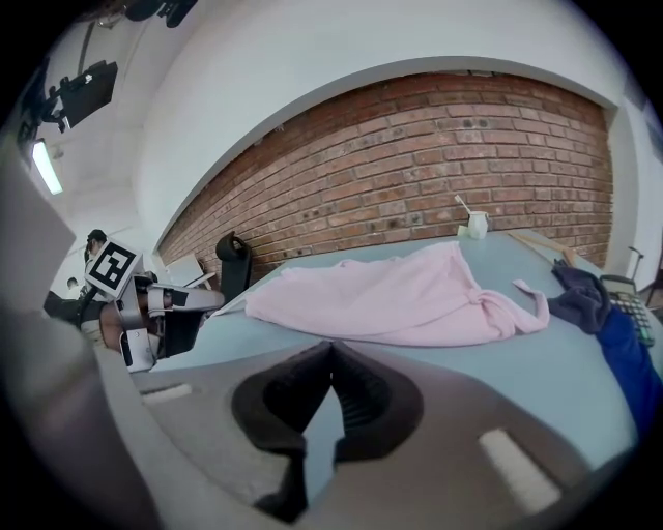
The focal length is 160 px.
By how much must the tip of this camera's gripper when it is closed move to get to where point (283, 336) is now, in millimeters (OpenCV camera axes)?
(-95, 90, 179)

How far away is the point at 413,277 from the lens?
253 millimetres

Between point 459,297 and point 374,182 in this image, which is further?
point 374,182

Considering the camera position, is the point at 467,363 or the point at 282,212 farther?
the point at 282,212

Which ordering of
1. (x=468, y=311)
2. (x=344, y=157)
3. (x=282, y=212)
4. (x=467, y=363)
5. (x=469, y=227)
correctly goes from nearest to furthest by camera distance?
(x=467, y=363) → (x=468, y=311) → (x=469, y=227) → (x=344, y=157) → (x=282, y=212)

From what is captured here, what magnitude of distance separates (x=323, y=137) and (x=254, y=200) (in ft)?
1.726

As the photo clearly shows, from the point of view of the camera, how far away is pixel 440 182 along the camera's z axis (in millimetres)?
495

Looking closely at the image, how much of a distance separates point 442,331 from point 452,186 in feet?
1.942

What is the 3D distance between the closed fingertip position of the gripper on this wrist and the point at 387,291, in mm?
177

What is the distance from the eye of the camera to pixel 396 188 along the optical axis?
56.8 centimetres

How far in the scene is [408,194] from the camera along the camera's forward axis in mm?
559

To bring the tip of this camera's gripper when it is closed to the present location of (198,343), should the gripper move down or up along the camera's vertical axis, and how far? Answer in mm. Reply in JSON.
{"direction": "down", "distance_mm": 162}

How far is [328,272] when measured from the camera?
48.2 cm

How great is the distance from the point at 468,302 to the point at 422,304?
66 mm

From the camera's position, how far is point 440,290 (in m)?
0.209

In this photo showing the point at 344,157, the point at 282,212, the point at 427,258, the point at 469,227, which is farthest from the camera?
the point at 282,212

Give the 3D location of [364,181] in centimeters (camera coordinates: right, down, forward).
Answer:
(12.3, -34.9, 59.9)

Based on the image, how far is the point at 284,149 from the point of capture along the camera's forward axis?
64.3cm

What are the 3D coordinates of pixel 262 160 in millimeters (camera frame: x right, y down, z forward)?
(-386, -560, 702)

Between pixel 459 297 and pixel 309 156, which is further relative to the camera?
pixel 309 156

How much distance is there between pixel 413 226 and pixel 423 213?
0.210ft

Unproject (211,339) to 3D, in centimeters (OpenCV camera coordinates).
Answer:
(-32.5, 19.6, 32.7)

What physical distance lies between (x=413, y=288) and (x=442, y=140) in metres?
0.616

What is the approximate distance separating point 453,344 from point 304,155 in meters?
0.826

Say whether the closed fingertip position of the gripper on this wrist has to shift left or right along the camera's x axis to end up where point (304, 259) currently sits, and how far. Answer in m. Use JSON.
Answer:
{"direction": "left", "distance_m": 0.153}

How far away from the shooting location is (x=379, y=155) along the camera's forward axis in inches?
21.06

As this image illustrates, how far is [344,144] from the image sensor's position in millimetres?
557
